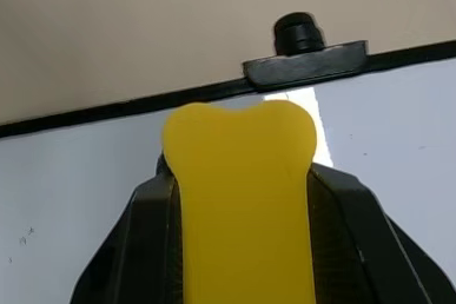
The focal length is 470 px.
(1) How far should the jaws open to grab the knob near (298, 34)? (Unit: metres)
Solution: About 0.01 metres.
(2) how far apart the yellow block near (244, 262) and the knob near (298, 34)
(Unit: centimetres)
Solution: Just about 6 centimetres.
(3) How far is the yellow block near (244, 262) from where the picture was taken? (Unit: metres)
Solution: Its depth is about 0.09 metres.
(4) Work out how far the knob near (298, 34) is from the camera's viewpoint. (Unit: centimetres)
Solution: 11 centimetres.
